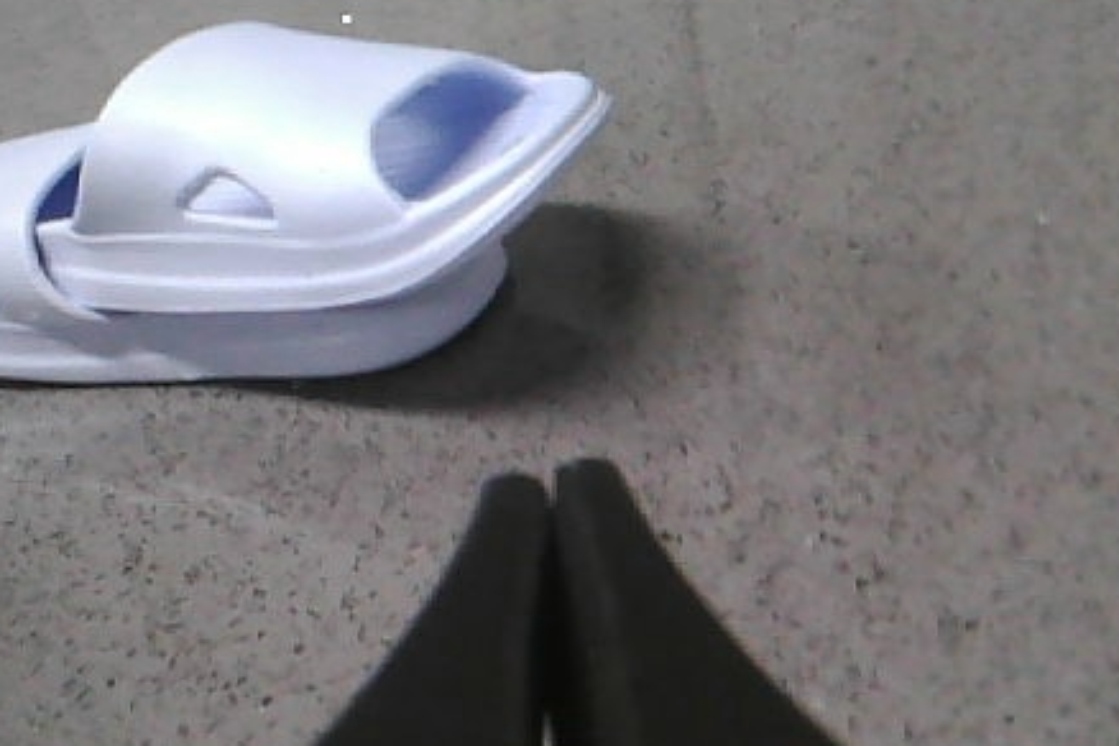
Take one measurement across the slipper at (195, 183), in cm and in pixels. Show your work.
Physical size ≈ 10.0 cm
Edges: (192, 38), (201, 377)
Size in the image = √((201 - 192)² + (377 - 38)²) = 339 px
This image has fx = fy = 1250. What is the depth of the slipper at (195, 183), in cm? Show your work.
Distance from the camera = focal length × physical size / size in the image = 1250 × 10.0 / 339 = 36.9 cm
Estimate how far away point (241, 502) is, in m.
0.33
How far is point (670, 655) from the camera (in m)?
0.08
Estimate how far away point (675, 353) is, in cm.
33.9
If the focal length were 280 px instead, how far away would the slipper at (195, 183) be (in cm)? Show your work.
Distance from the camera = focal length × physical size / size in the image = 280 × 10.0 / 339 = 8.3 cm
